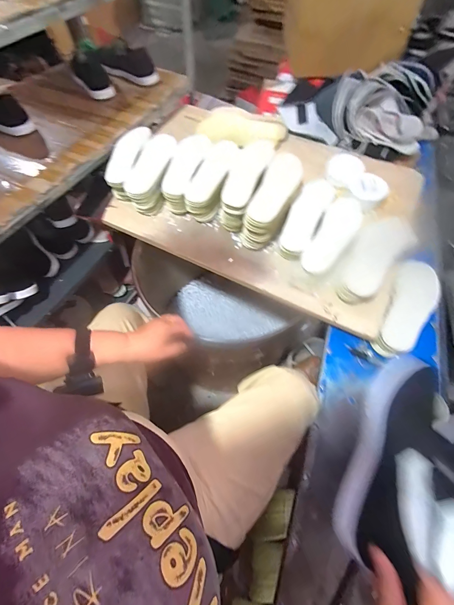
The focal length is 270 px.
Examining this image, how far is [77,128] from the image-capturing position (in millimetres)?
860

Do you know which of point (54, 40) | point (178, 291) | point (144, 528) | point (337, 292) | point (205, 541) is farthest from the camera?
point (54, 40)

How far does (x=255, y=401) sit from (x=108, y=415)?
0.34 m

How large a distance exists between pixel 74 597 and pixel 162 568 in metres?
0.06

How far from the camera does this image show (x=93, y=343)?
437 millimetres

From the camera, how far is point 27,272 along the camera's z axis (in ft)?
2.81

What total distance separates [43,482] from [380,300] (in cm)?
66.3

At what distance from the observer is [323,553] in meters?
0.45

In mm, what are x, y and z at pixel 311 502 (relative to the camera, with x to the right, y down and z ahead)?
(150, 358, 481)

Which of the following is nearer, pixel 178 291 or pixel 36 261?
pixel 36 261

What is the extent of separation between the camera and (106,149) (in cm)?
77.4

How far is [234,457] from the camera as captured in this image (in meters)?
0.48

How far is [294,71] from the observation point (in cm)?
143.9

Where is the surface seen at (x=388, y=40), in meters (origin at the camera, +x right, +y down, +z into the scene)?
(0.716, -1.158, 1.192)

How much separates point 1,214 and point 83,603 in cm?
76.8

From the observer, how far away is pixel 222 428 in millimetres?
532

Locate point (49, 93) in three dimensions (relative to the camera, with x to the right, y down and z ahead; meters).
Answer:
(-0.643, -0.755, 0.973)

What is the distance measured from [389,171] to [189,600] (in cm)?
102.3

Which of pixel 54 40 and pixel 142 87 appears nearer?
pixel 142 87

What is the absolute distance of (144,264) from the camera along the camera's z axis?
95.4 cm

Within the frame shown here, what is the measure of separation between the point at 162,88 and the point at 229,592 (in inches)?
65.89

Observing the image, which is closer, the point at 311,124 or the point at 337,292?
the point at 337,292

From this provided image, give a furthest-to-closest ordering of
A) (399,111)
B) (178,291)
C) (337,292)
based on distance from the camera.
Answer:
1. (178,291)
2. (399,111)
3. (337,292)
